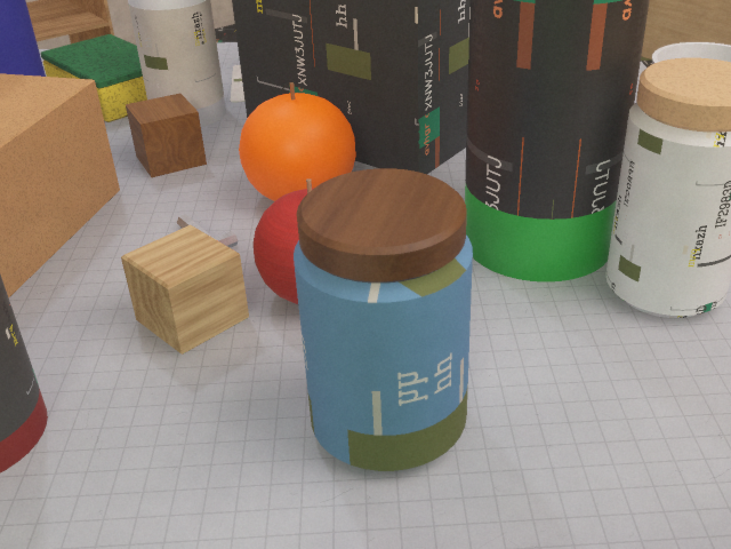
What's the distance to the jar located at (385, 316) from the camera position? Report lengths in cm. 29.5 cm.
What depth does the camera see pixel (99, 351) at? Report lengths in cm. 42.2 cm.
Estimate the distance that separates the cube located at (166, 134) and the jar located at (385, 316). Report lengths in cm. 32.7 cm.
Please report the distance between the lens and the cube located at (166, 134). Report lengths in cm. 56.9 cm.
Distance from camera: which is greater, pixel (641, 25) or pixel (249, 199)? Pixel (249, 199).
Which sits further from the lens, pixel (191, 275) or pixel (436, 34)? Pixel (436, 34).
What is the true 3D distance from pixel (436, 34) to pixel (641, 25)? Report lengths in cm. 15.7 cm.
